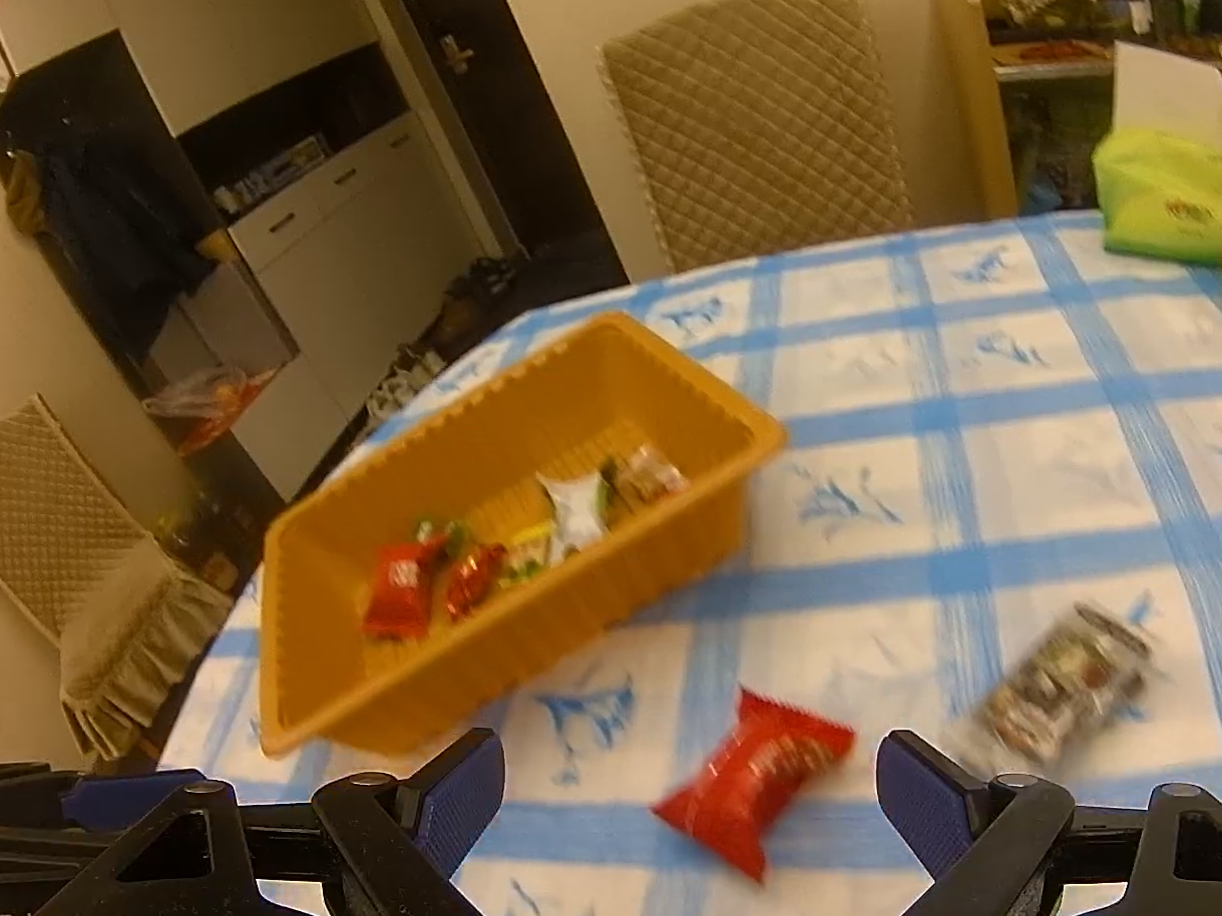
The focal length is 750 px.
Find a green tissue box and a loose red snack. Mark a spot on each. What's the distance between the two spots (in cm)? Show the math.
Green tissue box: pixel (1165, 195), depth ≈ 39.4 cm
Loose red snack: pixel (759, 777), depth ≈ 24.9 cm
Difference across the image ≈ 44.4 cm
Depth difference = 39.4 − 24.9 = 14.5 cm
Total distance = √(difference across the image² + depth difference²) = √(44.4² + 14.5²) = 46.7 cm
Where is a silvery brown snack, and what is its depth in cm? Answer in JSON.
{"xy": [1065, 681], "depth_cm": 24.1}
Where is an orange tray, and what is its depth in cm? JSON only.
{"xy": [694, 511], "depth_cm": 32.8}
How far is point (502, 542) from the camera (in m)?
0.44
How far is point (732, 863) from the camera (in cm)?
24.8
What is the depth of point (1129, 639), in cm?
24.3
